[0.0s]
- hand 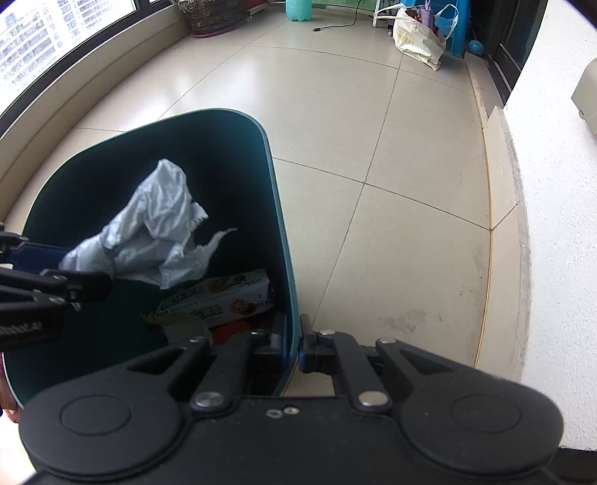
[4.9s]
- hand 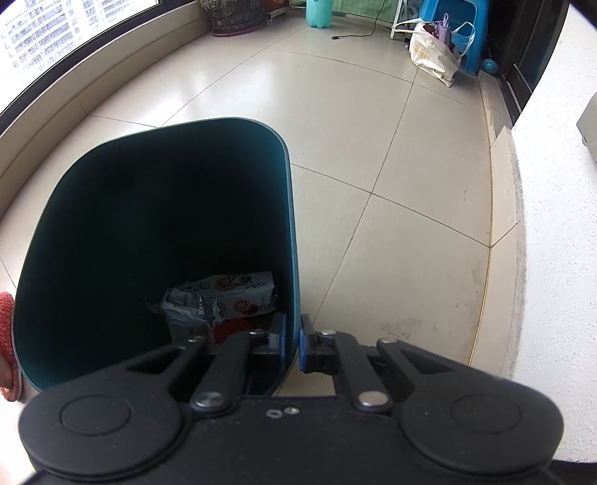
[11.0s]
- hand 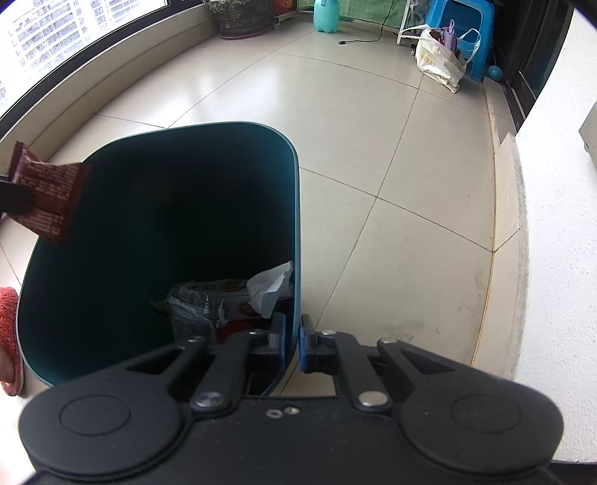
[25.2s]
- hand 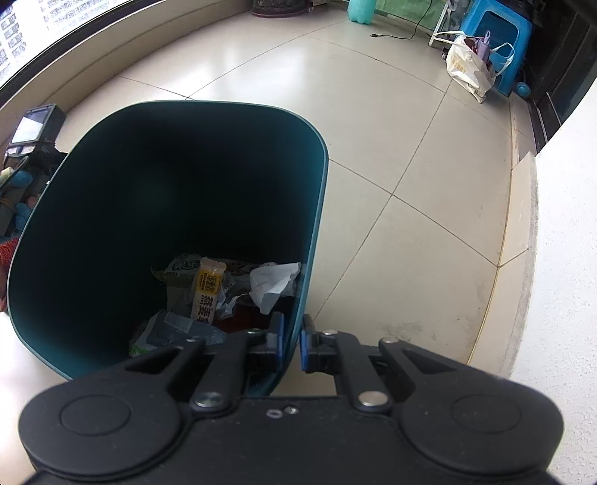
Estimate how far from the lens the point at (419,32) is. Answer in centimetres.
101.2 centimetres

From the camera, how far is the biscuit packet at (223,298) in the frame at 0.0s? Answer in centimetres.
35.4 centimetres

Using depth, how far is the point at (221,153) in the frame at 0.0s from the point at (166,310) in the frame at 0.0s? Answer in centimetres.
24.7 centimetres

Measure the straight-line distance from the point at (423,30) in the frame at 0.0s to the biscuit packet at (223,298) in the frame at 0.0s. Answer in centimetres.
104.9 centimetres

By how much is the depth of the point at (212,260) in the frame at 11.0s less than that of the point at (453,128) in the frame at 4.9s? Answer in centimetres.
29.8 centimetres

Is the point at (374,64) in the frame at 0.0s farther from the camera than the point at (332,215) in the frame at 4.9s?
yep

